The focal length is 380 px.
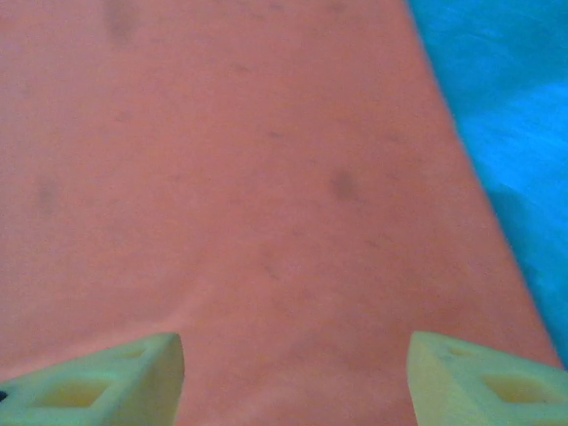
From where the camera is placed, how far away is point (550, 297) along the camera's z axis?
0.14 metres

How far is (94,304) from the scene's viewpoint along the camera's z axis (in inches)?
10.42

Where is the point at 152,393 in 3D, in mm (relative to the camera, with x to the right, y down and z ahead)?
(-26, 36, 77)

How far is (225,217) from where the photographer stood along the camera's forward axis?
0.21 metres

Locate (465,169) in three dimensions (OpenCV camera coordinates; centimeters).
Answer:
(7.7, -1.9, 15.8)

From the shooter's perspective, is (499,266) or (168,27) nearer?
(499,266)

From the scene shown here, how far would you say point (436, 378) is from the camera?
0.248 feet

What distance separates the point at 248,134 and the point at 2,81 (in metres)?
0.26

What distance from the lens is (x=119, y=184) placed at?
255 millimetres

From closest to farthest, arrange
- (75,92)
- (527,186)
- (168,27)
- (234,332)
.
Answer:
(527,186) < (234,332) < (168,27) < (75,92)

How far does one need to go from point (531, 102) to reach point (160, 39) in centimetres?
21.1

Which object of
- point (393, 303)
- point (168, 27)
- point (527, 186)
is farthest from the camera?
point (168, 27)

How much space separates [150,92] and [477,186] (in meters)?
0.20

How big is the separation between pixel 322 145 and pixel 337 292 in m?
0.07

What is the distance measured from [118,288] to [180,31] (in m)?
0.17

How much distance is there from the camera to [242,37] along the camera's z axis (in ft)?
0.69

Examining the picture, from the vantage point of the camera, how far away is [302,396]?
191mm

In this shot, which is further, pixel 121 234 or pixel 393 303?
pixel 121 234

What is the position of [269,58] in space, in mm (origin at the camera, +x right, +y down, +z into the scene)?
(-8, -83, 203)

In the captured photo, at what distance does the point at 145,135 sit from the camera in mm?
245

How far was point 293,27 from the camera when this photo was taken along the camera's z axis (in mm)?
197

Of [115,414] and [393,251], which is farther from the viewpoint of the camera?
[393,251]

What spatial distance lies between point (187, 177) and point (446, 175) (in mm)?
144
